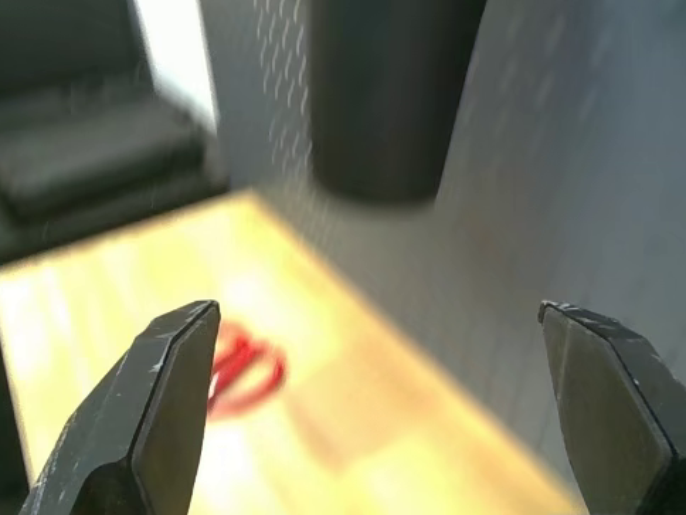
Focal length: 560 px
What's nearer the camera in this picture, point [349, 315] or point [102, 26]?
Point [349, 315].
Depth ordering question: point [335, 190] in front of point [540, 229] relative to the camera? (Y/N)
Y.
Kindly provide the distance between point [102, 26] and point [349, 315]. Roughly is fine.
Around 44 inches.
